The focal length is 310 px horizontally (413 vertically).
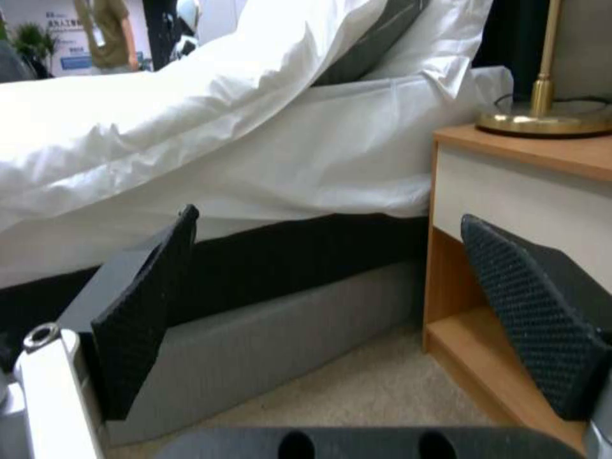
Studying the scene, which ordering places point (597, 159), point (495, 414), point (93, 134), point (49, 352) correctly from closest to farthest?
point (49, 352) → point (597, 159) → point (93, 134) → point (495, 414)

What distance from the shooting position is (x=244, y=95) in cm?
50.6

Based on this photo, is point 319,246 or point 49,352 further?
point 319,246

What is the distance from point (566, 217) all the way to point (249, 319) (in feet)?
1.755

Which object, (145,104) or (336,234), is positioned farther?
(336,234)

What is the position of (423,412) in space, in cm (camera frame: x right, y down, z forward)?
(21.9, 25.8, 59.3)

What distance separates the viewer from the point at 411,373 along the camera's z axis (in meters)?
0.675

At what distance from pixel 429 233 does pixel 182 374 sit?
54.8cm

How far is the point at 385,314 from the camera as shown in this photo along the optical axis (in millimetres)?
761

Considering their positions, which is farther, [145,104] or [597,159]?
[145,104]

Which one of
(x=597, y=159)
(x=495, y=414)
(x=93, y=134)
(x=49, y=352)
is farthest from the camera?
(x=495, y=414)

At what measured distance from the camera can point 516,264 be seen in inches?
3.66

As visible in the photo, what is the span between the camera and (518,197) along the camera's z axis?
46.9 cm

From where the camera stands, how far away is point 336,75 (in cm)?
66.2

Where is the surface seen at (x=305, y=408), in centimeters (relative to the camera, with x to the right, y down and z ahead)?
(-0.8, 26.9, 63.3)

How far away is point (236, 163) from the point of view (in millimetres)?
538

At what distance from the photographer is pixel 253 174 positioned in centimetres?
55.3

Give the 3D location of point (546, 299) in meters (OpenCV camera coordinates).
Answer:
(0.063, 0.013, 0.082)

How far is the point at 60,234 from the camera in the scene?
497 millimetres

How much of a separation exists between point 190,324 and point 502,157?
59.7 centimetres

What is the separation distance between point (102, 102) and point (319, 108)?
353mm

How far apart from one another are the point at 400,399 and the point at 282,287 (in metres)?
0.290

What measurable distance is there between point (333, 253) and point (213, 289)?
0.250m
